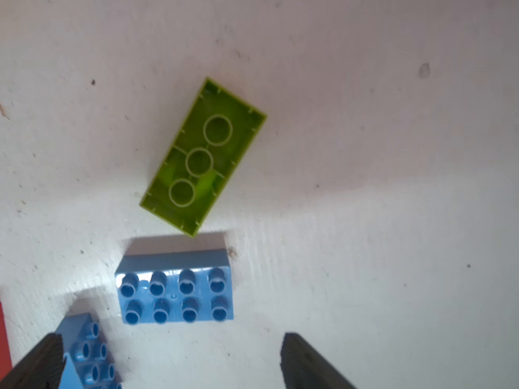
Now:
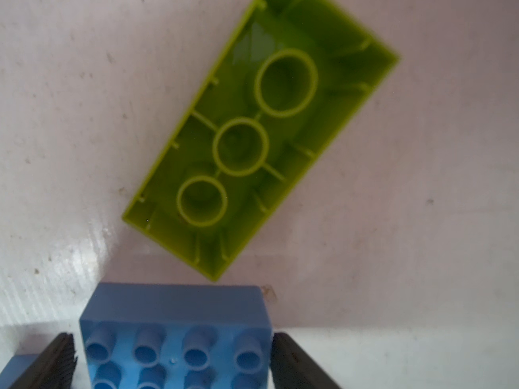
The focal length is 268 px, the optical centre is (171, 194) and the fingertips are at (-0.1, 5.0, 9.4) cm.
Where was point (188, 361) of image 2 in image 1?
[182, 291]
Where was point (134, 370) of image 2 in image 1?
[150, 305]
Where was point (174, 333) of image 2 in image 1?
[172, 277]
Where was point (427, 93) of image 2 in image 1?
[303, 127]
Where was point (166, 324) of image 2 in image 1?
[168, 272]
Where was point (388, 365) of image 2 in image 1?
[314, 296]
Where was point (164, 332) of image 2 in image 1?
[166, 277]
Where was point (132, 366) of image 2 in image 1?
[148, 302]
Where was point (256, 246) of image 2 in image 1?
[222, 222]
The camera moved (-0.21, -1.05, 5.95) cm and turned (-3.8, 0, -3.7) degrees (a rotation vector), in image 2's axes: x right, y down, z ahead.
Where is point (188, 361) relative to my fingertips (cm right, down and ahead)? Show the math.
Match in image 1: (182, 291)
Lens distortion: small
With the camera's turn undone = (182, 291) rotated by (3.8, 0, 3.7) degrees = (176, 272)
Shift in y = 272 - 361 = -89 px
Pixels from centre = 272 - 194 = 78 px
Depth = (focal length · move down - pixels from centre · move ahead) / shift = (268 · (-1.05) - 78 · 5.95) / (-89) = (-281.4 - 464.1) / (-89) = -745.5 / (-89) = 8.4 cm
Right of the camera ≈ 0.6 cm
Down from the camera ≈ 4.9 cm
Offset = (right, down, depth) - fingertips = (0.6, 4.9, 8.4) - (-0.1, 5.0, 9.4) = (0.7, -0.1, -1.0) cm
Would the fingertips close on that exact spot? yes
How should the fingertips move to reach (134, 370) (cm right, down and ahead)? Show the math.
Match in image 1: (150, 305)
Lens distortion: small
With the camera's turn undone = (150, 305) rotated by (3.8, 0, 3.7) degrees = (144, 283)
Shift in y = 283 - 370 = -87 px
Pixels from centre = 283 - 194 = 89 px
Depth = (focal length · move down - pixels from centre · move ahead) / shift = (268 · (-1.05) - 89 · 5.95) / (-87) = (-281.4 - 529.55) / (-87) = -810.95 / (-87) = 9.3 cm
Right of the camera ≈ -1.3 cm
Down from the camera ≈ 5.8 cm
Offset = (right, down, depth) - fingertips = (-1.3, 5.8, 9.3) - (-0.1, 5.0, 9.4) = (-1.2, 0.8, -0.1) cm
Would the fingertips close on that exact spot? yes
